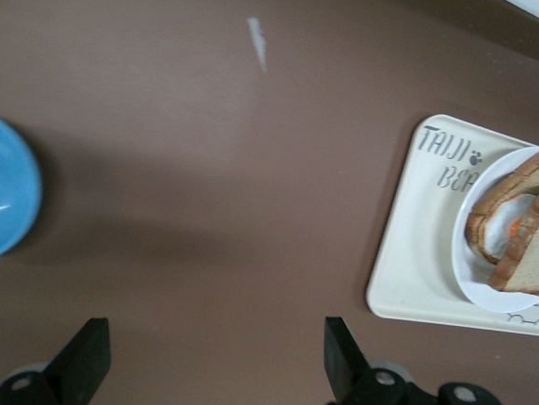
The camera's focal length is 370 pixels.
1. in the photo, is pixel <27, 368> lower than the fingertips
yes
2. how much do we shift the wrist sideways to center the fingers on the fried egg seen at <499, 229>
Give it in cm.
33.8 centimeters to the right
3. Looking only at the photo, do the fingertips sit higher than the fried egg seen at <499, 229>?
no
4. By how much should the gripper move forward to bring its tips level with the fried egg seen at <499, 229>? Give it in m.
0.294 meters
